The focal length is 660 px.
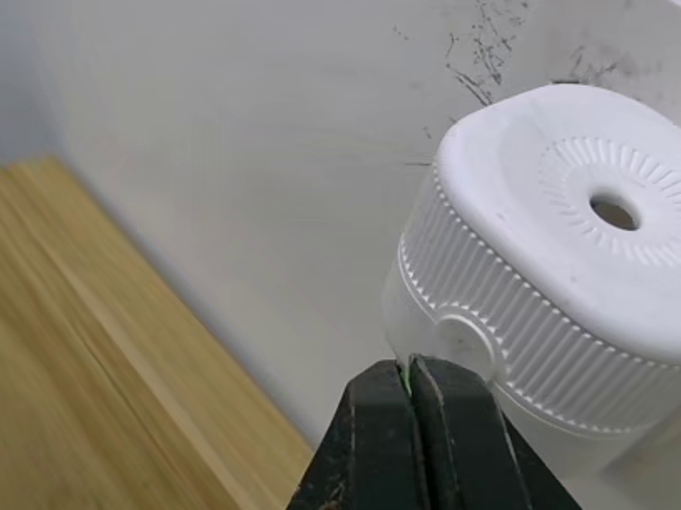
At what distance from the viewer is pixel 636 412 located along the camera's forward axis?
9.3 cm

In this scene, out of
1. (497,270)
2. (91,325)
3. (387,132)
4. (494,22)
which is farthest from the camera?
(91,325)

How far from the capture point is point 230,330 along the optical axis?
42.1 cm

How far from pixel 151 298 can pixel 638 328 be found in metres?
0.40

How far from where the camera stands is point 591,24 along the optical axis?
0.14 metres

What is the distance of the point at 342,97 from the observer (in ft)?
0.83

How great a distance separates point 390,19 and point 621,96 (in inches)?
4.29

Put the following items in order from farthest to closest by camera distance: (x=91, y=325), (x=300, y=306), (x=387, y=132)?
(x=91, y=325), (x=300, y=306), (x=387, y=132)

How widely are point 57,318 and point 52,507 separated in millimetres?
141

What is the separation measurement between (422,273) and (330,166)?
169mm

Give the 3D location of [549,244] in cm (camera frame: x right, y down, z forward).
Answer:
(3.0, -0.1, 9.4)

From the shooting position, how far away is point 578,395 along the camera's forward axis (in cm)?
9.2

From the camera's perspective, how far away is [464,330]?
0.332 feet

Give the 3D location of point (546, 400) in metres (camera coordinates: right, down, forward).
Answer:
(0.031, 0.022, 0.095)

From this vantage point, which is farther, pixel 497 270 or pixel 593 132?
pixel 593 132

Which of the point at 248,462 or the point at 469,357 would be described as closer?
the point at 469,357

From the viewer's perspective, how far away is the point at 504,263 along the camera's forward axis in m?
0.09

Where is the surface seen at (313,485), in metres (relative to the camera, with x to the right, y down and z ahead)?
(-0.003, 0.024, 0.067)

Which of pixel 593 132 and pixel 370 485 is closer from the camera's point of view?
pixel 370 485

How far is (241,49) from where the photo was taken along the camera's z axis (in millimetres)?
295

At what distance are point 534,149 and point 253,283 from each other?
11.02 inches

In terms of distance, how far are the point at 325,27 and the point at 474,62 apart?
7.0 cm

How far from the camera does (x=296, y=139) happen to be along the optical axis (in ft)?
0.93
